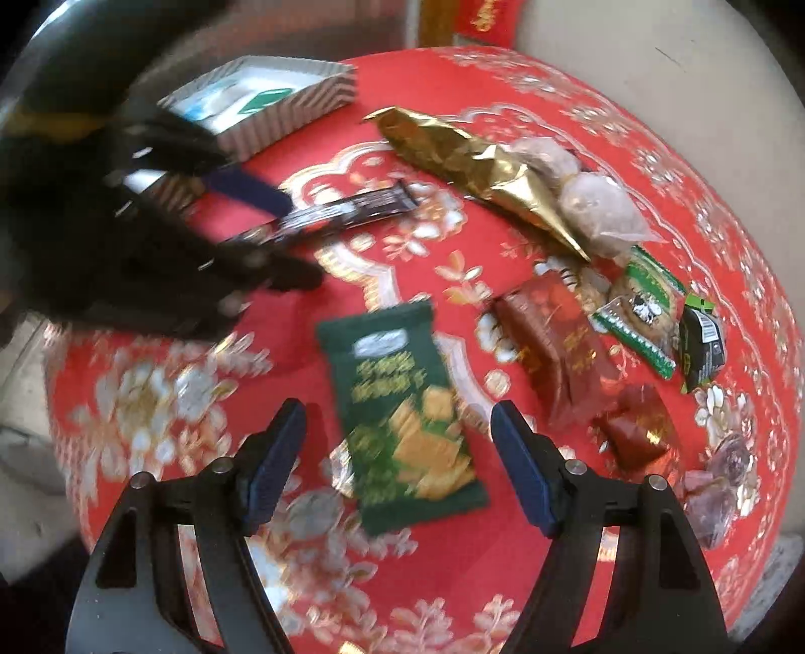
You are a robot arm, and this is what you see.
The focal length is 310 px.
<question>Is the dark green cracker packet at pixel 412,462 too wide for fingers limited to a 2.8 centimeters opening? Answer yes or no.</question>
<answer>Yes</answer>
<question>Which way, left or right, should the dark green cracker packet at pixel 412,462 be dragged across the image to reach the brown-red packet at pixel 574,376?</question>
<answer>Right</answer>
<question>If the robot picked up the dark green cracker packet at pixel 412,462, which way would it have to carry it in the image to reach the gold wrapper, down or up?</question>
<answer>Up</answer>
